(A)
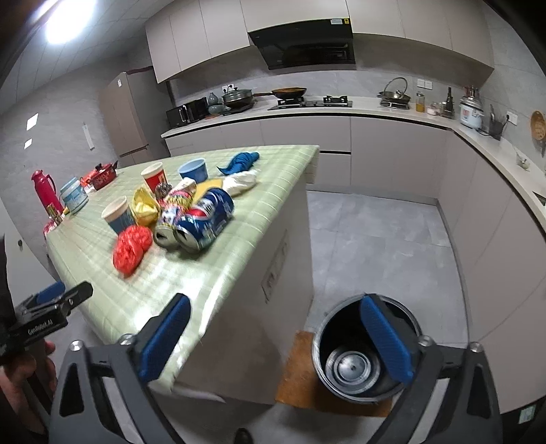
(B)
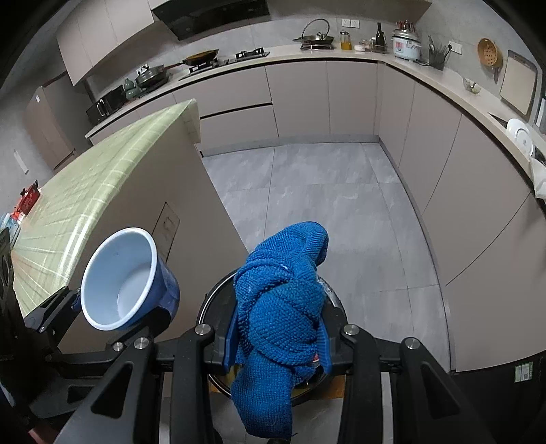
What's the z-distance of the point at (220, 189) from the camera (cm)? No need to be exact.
154 cm
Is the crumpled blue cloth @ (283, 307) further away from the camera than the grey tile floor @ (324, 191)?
no
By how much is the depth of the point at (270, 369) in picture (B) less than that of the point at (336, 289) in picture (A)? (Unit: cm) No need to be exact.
112 cm
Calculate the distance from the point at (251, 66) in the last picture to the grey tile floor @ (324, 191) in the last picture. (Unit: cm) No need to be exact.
107 cm
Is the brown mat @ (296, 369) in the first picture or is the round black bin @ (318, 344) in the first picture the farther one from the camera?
the brown mat
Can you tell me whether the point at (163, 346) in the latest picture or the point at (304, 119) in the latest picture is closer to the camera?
the point at (163, 346) in the latest picture
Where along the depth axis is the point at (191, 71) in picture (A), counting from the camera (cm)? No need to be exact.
187 cm
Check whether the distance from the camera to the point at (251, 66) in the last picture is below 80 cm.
no
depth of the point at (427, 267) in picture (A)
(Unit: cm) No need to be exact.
114 cm
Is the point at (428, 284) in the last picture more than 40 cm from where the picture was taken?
yes
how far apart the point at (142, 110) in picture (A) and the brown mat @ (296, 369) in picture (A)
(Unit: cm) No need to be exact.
280 cm
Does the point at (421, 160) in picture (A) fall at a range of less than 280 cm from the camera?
yes
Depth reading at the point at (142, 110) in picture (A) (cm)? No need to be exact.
180 cm
